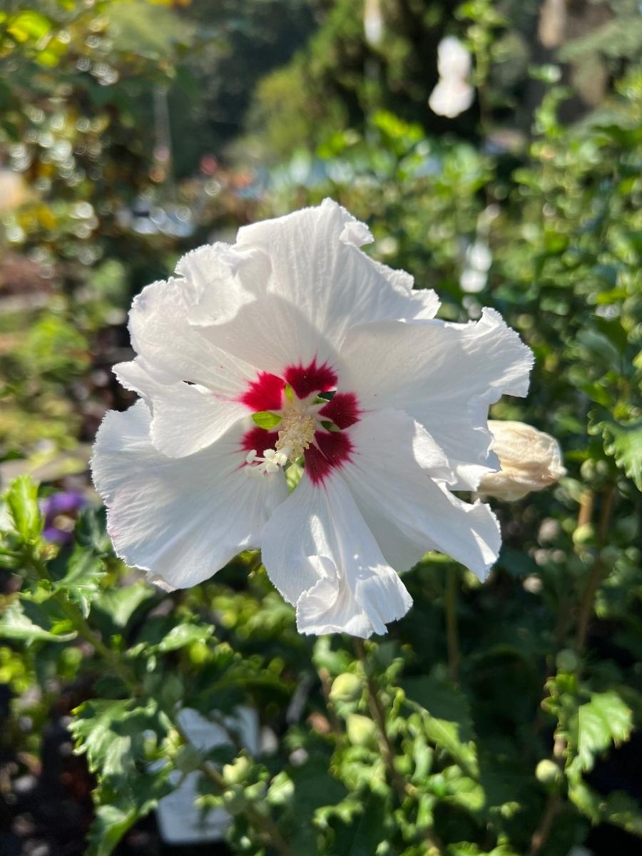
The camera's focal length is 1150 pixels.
The red center of flower is roughly 0.029 m across.
The width across the dried bud husk works out to 0.021 m.
